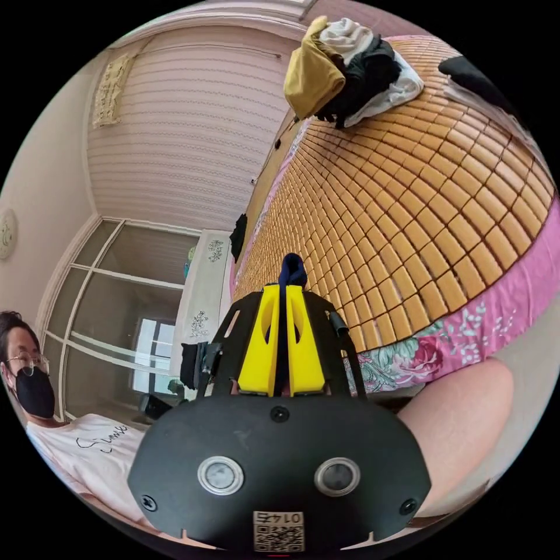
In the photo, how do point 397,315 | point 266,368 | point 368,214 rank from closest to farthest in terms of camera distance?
point 266,368 → point 397,315 → point 368,214

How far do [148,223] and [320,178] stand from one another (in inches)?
82.65

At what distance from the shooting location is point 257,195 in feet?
3.623

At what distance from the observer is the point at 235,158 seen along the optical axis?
1168mm

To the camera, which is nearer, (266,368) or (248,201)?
(266,368)

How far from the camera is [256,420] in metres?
0.041

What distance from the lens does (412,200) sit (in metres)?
0.125

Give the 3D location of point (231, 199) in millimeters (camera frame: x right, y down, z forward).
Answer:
(-508, -887, 1499)

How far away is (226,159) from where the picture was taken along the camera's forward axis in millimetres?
1163

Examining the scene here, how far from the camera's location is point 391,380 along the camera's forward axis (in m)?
0.140

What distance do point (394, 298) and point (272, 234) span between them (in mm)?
495

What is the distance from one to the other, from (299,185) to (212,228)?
1642 mm

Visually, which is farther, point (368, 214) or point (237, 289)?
point (237, 289)

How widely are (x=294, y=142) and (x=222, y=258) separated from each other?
4.196ft

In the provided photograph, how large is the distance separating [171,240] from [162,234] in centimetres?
14.3

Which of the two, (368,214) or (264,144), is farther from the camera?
(264,144)

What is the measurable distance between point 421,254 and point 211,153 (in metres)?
1.682

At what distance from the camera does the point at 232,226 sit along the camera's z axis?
1763mm

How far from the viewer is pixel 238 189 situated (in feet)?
4.666

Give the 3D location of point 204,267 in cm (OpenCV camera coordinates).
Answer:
(-73.9, -18.5, 147.8)

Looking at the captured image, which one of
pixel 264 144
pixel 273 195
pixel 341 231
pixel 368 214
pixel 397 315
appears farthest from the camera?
pixel 264 144

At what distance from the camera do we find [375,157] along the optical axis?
169 mm

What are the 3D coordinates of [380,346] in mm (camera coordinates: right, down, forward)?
(106, 63, 148)
